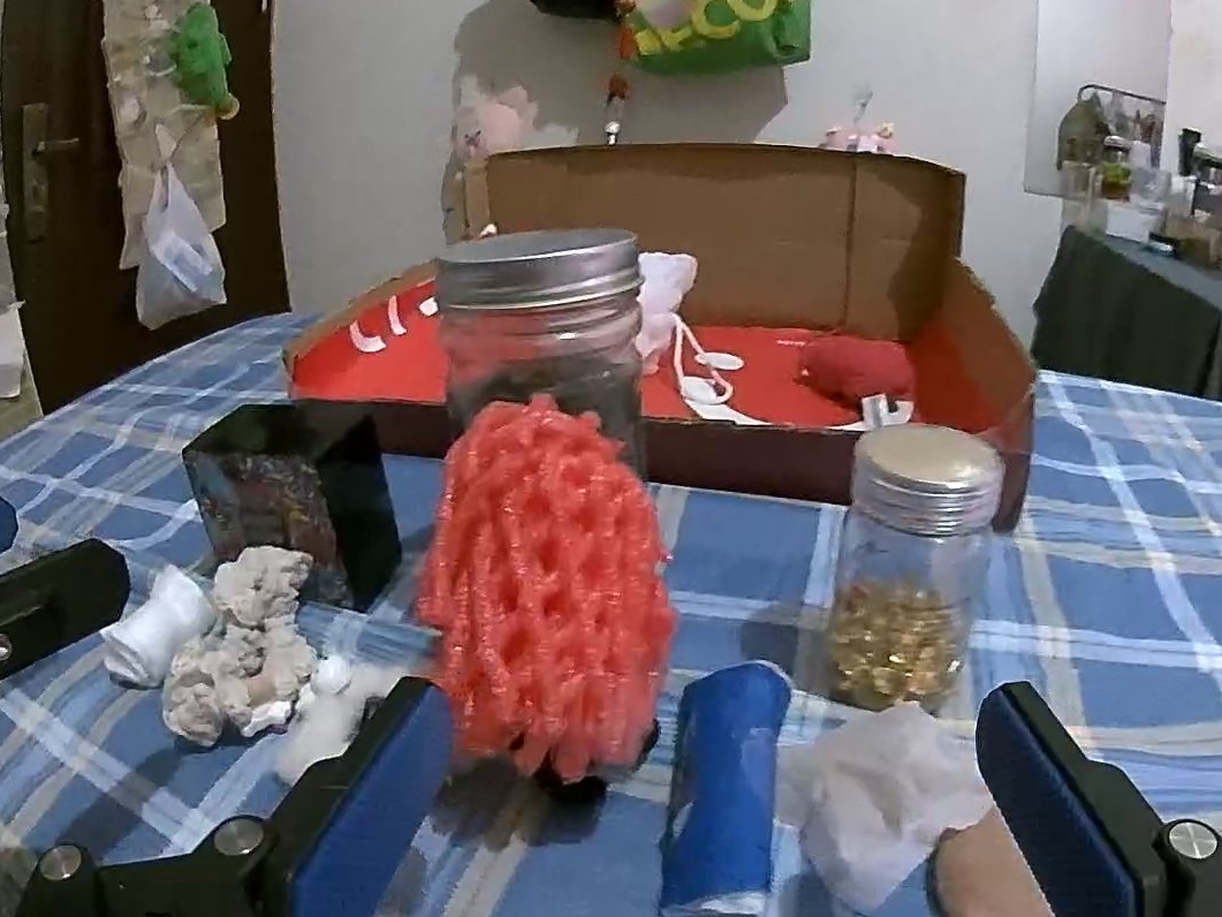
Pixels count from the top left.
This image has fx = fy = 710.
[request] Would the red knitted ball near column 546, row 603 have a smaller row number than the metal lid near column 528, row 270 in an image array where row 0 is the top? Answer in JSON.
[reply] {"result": "no"}
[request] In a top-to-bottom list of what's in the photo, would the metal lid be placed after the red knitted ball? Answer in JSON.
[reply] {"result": "no"}
